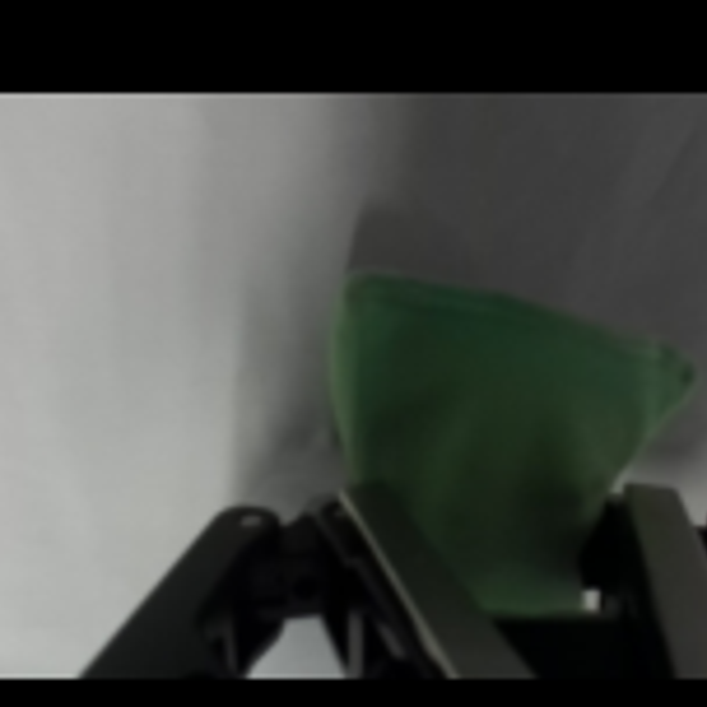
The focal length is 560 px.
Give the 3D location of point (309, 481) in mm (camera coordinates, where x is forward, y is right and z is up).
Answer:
(165, -13, -38)

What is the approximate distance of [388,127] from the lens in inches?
5.55

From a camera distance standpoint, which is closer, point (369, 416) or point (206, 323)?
point (369, 416)

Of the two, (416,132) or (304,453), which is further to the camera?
(304,453)

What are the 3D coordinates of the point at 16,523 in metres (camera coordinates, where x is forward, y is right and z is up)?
(0.173, -0.106, -0.054)

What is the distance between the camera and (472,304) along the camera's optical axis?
136 millimetres

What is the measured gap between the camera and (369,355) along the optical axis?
0.135 m

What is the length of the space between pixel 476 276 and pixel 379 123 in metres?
0.045

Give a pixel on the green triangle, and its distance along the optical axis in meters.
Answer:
(486, 411), 0.133 meters

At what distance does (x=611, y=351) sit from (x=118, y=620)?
0.173 m

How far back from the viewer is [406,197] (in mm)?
145

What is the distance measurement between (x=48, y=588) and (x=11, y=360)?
0.078 metres

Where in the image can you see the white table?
(81, 379)

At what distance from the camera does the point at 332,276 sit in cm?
15.0

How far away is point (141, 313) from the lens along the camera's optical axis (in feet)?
0.506

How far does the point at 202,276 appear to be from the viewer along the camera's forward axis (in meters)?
0.151

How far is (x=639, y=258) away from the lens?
0.147m

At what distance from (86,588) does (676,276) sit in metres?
0.199
